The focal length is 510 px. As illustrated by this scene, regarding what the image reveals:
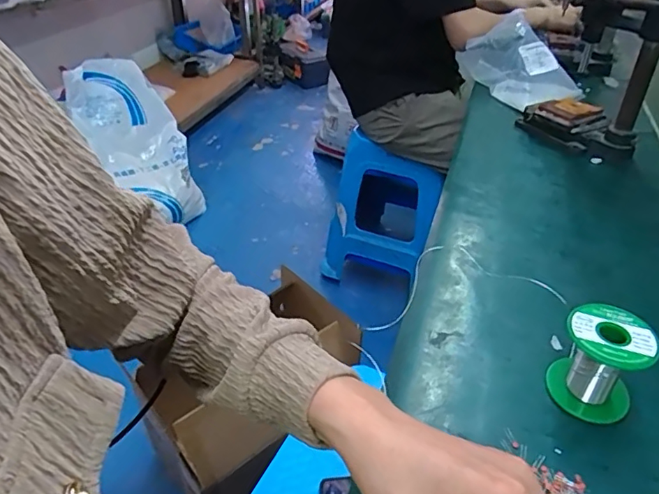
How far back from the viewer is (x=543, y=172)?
2.554 ft

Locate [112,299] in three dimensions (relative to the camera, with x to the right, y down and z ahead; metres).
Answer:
(-0.119, 0.029, 0.292)

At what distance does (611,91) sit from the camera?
1.048m

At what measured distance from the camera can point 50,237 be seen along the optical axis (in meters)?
0.229

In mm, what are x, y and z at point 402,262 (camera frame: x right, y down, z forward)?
(217, 44, 1504)

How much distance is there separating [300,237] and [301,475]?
1292 mm

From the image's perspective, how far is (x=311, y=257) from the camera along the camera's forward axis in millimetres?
1840

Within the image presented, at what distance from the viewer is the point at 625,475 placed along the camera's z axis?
0.373 metres

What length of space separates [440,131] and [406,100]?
0.116 m

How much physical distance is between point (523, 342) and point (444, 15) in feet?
2.859

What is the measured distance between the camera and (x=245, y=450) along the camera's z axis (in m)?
0.925

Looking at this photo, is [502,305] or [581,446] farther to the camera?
[502,305]

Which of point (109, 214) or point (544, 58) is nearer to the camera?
point (109, 214)

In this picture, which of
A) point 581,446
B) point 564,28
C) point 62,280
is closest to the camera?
point 62,280

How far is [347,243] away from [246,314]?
1.264m

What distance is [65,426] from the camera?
23.0 cm

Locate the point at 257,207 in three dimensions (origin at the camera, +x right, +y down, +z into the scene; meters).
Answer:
(-0.282, -0.157, 2.060)

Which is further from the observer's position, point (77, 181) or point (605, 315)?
point (605, 315)

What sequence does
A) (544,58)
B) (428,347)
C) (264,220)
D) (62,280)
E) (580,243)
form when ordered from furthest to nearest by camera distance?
(264,220) → (544,58) → (580,243) → (428,347) → (62,280)

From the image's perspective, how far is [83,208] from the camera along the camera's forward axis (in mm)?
254

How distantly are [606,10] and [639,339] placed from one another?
20.71 inches

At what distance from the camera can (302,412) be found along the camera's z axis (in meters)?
0.295

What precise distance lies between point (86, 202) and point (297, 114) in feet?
8.224
